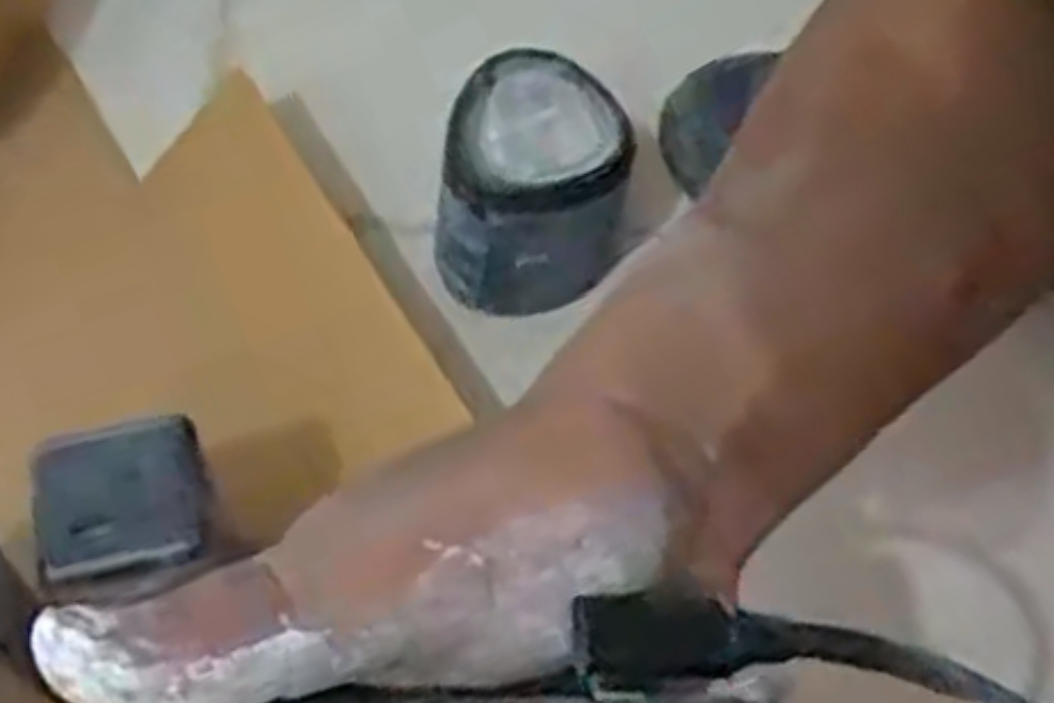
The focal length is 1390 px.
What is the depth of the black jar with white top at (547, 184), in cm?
59.0
